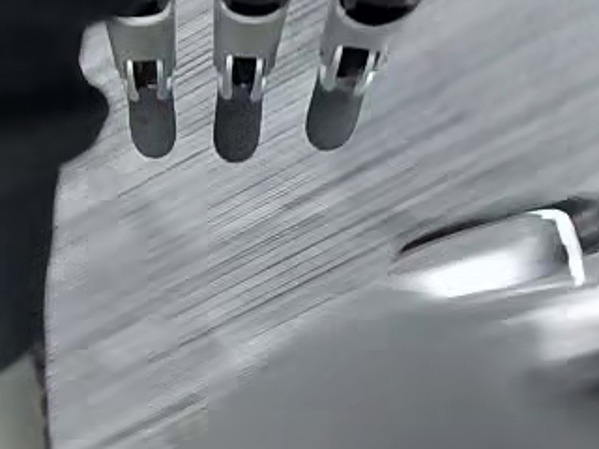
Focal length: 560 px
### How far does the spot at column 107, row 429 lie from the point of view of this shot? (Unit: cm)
Maybe 60.4 centimeters.

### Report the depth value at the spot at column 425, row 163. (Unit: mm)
621 millimeters.

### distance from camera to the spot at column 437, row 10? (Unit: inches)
It's roughly 24.4 inches from the lens.

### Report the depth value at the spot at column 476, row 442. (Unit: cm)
It's about 11.6 centimeters away.

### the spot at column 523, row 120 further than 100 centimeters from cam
no

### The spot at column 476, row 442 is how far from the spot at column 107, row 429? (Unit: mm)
About 582 millimeters apart.

